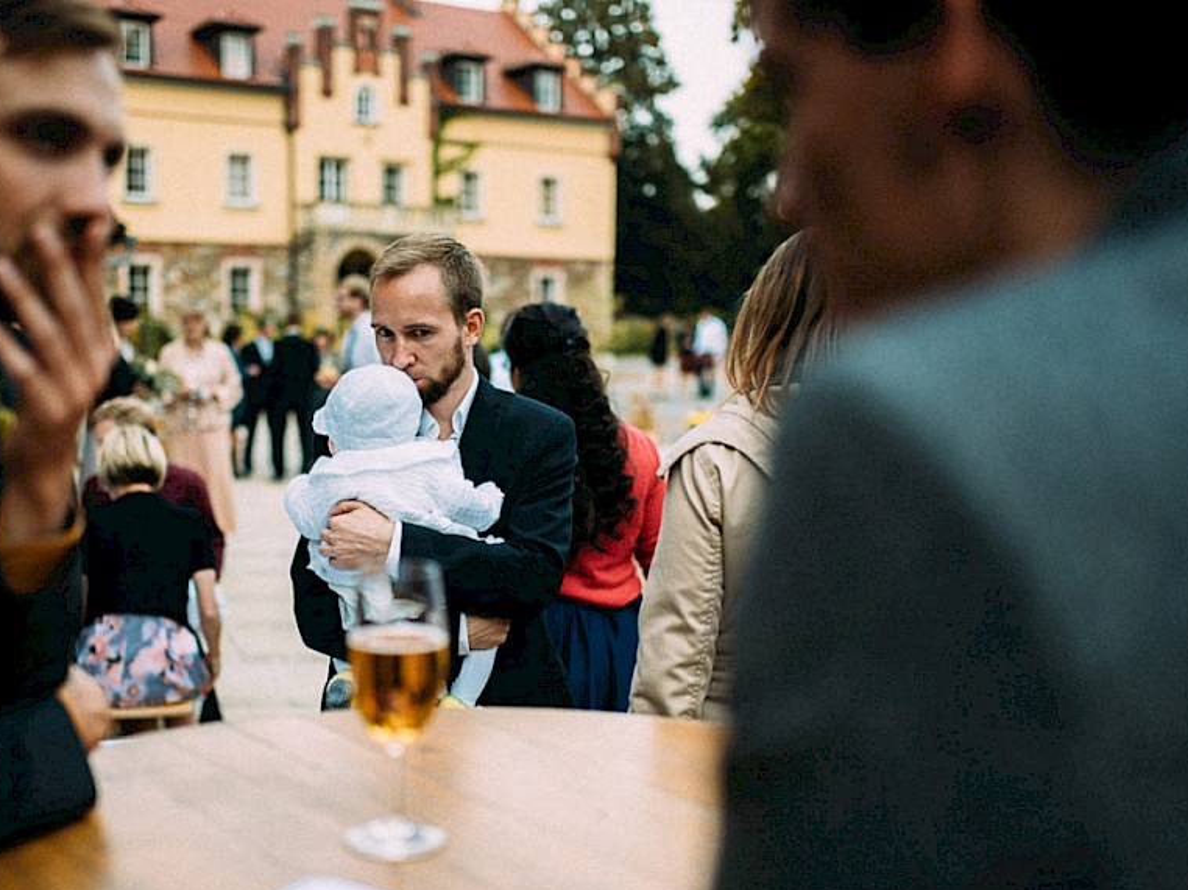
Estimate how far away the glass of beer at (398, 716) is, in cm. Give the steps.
Edge pixels: (407, 562), (401, 863)
Physical size: about 34.4 cm
Apparent size = sqrt((407 - 401)^2 + (863 - 562)^2) = 301 px
Focal length: about 1270 px
Depth = focal length * physical size / apparent size = 1270 * 34.4 / 301 = 145.1 cm
